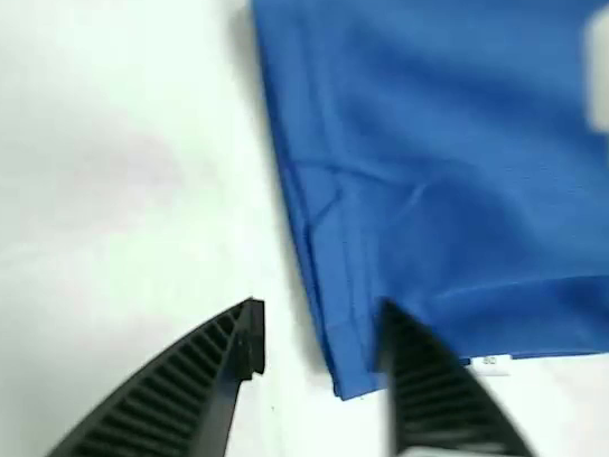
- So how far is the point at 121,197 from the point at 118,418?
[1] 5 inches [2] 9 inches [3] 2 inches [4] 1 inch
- 1
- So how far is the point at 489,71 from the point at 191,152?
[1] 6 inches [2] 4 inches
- 2
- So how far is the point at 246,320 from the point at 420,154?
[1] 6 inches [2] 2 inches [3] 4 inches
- 3
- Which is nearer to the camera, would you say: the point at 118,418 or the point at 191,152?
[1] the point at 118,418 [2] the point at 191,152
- 1
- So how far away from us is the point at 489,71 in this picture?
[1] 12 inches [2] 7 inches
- 2
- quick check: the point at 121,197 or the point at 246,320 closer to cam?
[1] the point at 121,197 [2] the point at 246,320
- 2
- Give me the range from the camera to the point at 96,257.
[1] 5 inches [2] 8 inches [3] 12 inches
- 2
